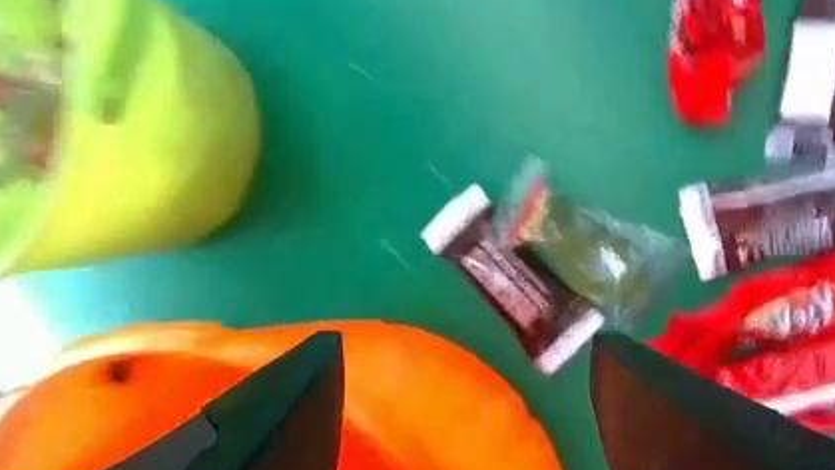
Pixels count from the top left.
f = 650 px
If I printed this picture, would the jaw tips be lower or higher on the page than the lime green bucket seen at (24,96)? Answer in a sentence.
In the picture, the jaw tips appear lower than the lime green bucket seen at (24,96).
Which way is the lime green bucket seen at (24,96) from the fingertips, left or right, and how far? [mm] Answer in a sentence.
Measured sideways from the fingers, the position of the lime green bucket seen at (24,96) is 171mm to the left.
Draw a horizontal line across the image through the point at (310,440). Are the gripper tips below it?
No.
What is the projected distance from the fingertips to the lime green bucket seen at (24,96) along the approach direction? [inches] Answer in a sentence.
Along where the gripper points, the separation between its tips and the lime green bucket seen at (24,96) is 6.7in.
